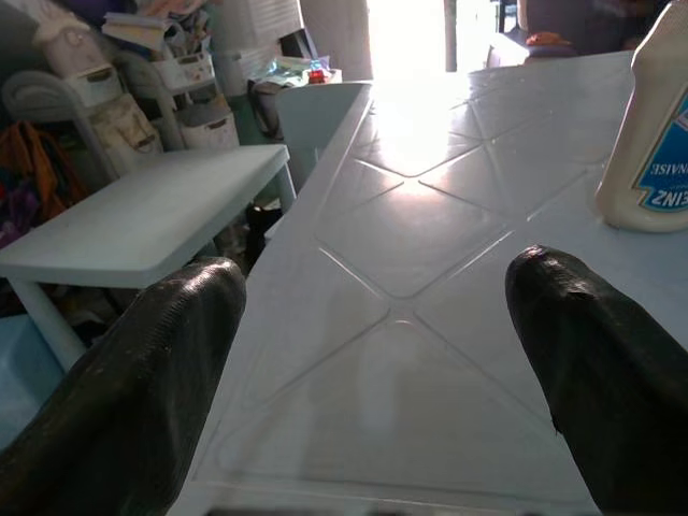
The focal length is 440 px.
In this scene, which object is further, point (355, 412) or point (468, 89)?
point (468, 89)

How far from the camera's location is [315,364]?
0.209 meters

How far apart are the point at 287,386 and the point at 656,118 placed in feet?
0.737

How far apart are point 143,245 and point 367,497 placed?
919 millimetres

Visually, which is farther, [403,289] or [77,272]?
[77,272]

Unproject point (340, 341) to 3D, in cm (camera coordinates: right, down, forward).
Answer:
(-0.3, 4.2, 22.0)

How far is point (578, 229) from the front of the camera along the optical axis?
0.893 ft

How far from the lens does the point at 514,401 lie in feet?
0.571

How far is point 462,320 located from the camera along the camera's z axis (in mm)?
218

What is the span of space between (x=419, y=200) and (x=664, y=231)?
0.158 meters

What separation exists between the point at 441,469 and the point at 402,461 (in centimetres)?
1.4

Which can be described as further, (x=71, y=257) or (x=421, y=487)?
(x=71, y=257)

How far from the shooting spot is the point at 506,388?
18.0cm

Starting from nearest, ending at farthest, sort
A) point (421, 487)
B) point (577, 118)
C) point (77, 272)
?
1. point (421, 487)
2. point (577, 118)
3. point (77, 272)

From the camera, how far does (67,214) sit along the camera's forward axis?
118.3 centimetres

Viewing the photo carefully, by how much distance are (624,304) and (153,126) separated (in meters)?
1.732

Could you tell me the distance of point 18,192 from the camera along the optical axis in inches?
47.00

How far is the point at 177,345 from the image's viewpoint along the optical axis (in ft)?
0.229

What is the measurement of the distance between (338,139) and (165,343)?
1.547 ft

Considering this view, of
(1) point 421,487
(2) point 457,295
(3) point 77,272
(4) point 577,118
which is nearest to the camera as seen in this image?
(1) point 421,487

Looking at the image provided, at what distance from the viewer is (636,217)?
249 millimetres

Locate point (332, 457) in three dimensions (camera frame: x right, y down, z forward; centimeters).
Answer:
(-0.5, 7.6, 16.7)

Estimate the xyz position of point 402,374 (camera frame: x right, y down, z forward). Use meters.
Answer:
(0.025, 0.052, 0.195)
